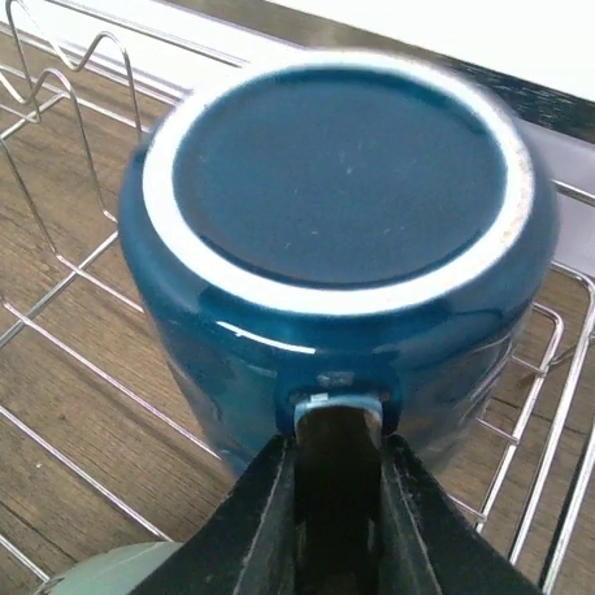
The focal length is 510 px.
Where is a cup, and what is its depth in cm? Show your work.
Location: (339, 215)
Endpoints: (127, 264), (552, 256)
Apparent size = sqrt((552 - 127)^2 + (264 - 256)^2) = 425 px
Actual size ≈ 6.7 cm
Distance from the camera = focal length * actual size / apparent size = 510 * 6.7 / 425 = 8.0 cm
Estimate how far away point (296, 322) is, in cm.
7.1
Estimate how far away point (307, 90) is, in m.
0.095
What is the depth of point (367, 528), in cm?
7.9
